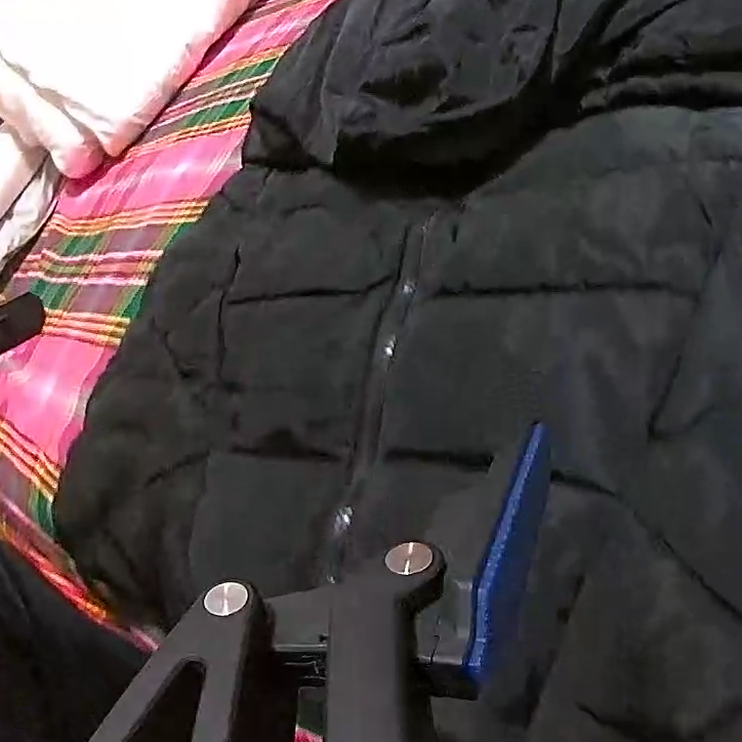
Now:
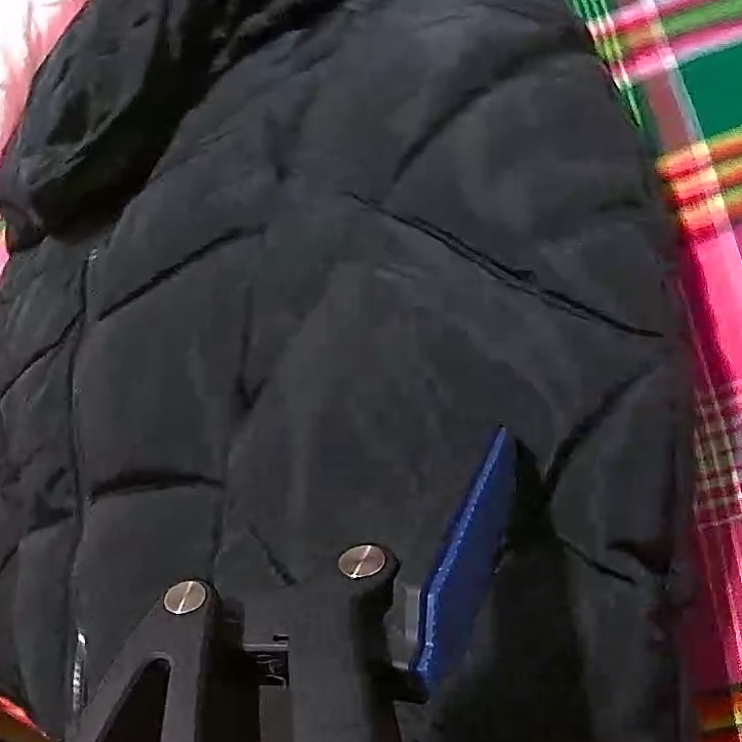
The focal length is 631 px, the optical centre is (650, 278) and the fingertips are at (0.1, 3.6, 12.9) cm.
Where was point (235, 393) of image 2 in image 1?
[644, 425]
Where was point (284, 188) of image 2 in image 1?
[716, 268]
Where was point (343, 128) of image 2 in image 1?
out of view
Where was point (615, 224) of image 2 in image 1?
out of view
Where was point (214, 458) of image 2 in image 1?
[603, 470]
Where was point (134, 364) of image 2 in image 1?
[494, 357]
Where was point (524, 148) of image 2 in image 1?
out of view
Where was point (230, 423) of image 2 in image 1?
[633, 448]
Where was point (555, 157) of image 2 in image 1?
out of view
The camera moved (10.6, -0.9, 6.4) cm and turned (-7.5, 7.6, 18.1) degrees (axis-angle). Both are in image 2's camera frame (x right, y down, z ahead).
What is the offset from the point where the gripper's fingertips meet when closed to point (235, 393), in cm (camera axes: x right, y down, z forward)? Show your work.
Match in image 1: (644, 425)
Lens distortion: too large to triangulate
Depth by eye: about 15.7 cm
Right of the camera: about -12.4 cm
Down from the camera: about 3.4 cm
Offset = (right, down, depth) - fingertips = (-12.4, 3.4, 15.7) - (0.1, 3.6, 12.9) = (-12.5, -0.2, 2.8) cm
If I closed now, would that point be between the fingertips? no
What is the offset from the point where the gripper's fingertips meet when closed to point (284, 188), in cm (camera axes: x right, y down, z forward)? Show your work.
Match in image 1: (716, 268)
Lens distortion: too large to triangulate
Depth by eye: about 18.0 cm
Right of the camera: about -12.0 cm
Down from the camera: about -3.0 cm
Offset = (right, down, depth) - fingertips = (-12.0, -3.0, 18.0) - (0.1, 3.6, 12.9) = (-12.1, -6.6, 5.1) cm
If I closed now, would that point be between the fingertips? no
